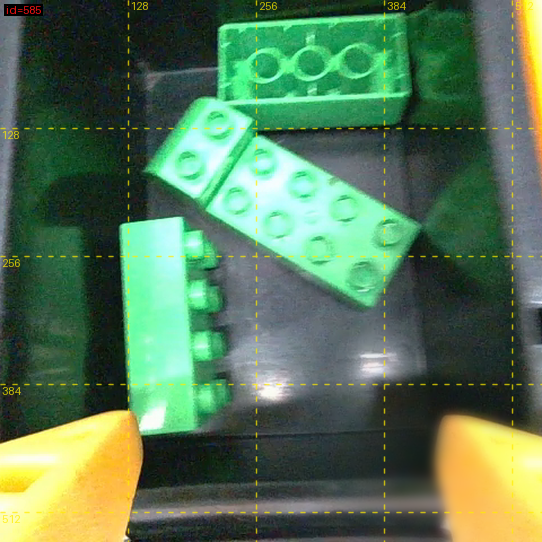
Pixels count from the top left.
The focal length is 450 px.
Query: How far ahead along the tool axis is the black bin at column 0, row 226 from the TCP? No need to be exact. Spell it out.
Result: Twenty millimetres
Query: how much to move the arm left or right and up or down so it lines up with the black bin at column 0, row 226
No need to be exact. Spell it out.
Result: Left by sixty-two millimetres / up by forty millimetres
